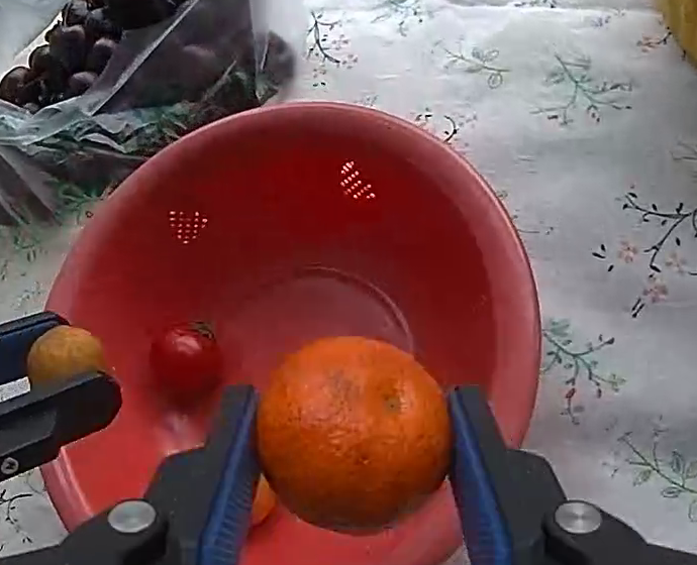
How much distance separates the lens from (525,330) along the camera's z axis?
0.177 m

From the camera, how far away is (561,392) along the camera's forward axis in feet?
0.714

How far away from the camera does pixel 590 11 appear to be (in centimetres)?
27.9

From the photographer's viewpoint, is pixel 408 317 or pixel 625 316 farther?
pixel 408 317

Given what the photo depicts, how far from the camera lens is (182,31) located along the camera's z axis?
27.7 centimetres

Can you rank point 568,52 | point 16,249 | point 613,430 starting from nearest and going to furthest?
point 613,430 < point 568,52 < point 16,249

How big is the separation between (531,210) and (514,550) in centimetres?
19.3

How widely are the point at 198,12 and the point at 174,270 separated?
125 mm

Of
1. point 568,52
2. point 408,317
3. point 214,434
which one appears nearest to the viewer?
point 214,434

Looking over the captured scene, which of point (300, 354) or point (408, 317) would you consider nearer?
point (300, 354)

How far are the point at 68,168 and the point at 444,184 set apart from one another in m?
0.202

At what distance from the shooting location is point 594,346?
22.0 centimetres

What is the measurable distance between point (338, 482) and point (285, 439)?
0.041 feet

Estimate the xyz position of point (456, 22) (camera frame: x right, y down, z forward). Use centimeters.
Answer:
(5.7, -13.6, 30.2)

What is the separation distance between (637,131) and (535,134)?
4.7 centimetres

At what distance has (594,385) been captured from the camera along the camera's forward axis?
0.214m

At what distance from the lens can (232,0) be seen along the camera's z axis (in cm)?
28.0

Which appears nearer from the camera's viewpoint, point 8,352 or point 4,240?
point 8,352

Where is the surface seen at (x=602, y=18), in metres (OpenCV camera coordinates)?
(0.129, -0.133, 0.275)

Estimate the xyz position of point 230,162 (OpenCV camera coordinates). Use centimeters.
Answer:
(-4.9, -5.0, 25.3)

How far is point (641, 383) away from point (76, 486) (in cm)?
21.2

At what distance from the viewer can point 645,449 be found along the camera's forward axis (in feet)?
0.657

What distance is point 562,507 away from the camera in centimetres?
8.2
